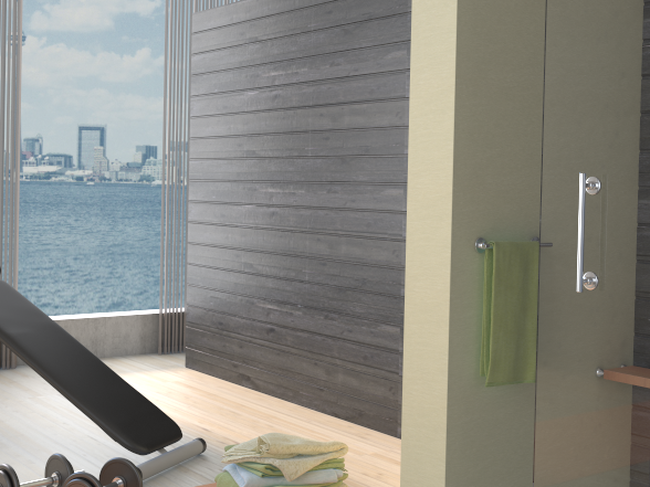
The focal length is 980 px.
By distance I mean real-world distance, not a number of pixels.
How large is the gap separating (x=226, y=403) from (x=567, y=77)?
3.03 m

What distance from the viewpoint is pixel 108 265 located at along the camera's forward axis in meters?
34.7

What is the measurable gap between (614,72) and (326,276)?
259 centimetres

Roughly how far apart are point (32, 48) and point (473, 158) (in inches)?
1319

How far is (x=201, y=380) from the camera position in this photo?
561cm

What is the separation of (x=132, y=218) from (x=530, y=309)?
32594 mm

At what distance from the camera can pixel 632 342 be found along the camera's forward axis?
237cm

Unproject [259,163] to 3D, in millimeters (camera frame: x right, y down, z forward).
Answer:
(-355, -431, 5299)

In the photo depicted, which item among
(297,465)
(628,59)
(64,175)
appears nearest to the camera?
(628,59)

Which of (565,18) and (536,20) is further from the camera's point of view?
(536,20)

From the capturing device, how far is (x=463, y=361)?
114 inches

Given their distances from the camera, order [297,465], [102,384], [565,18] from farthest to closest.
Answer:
[102,384] > [297,465] > [565,18]

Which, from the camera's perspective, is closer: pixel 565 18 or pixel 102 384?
pixel 565 18

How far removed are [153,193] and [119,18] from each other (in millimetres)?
6253

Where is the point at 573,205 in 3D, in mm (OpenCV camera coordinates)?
(638, -97, 2504)

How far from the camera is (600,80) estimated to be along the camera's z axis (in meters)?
2.42

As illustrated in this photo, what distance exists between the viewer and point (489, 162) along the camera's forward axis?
291 cm

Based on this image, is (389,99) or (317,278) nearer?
(389,99)

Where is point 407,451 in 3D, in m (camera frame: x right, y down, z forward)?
(0.25, 0.63, 3.01)

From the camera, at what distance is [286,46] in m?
5.07

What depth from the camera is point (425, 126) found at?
291cm

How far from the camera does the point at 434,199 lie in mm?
2885

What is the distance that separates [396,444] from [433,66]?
199 centimetres
